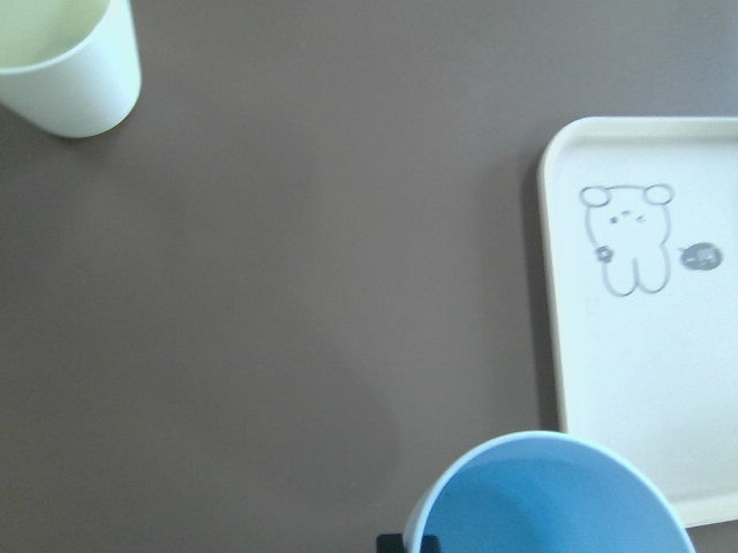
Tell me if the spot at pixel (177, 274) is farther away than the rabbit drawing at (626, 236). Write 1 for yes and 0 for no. 0
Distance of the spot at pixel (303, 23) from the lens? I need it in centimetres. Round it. Around 29 cm.
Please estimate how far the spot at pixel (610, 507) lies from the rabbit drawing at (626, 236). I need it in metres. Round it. It comes to 0.17 m.
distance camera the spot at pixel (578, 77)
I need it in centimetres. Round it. Depth: 32 cm.
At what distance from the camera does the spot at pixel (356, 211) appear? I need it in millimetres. Around 282 mm.
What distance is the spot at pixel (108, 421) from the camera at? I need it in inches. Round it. About 10 in.
